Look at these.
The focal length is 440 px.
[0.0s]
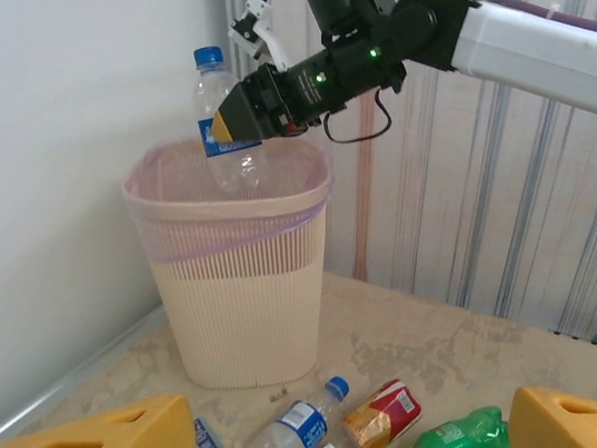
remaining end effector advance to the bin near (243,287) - 0.38 metres
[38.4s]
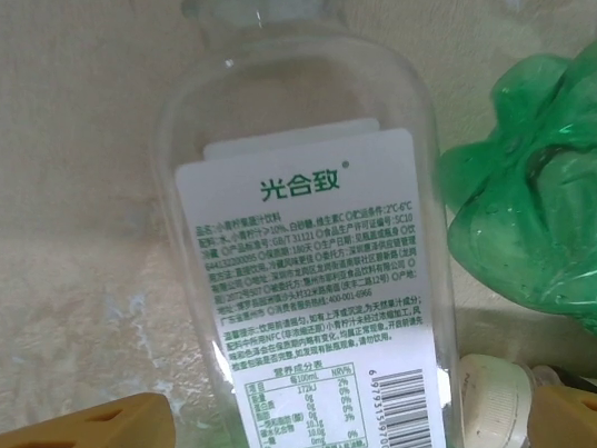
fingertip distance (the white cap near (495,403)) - 0.06 metres
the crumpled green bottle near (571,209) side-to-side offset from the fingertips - right by 0.05 metres
